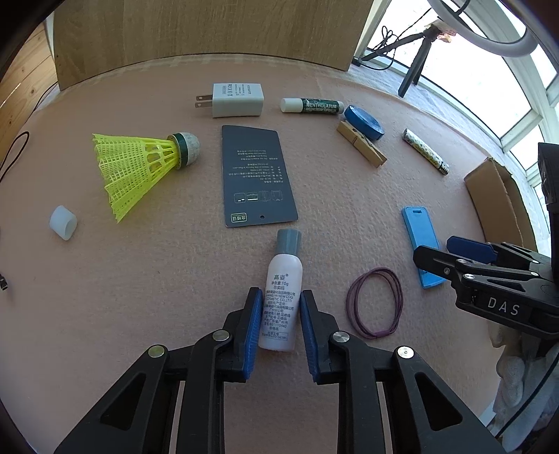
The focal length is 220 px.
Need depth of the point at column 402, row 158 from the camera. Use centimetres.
21.1cm from the camera.
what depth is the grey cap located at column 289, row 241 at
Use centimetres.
It's about 13.0cm away.
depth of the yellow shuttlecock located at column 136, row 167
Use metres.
Its depth is about 0.103m.
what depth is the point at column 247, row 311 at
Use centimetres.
Around 9.5cm.
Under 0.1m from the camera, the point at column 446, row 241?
no
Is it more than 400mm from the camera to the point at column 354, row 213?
no
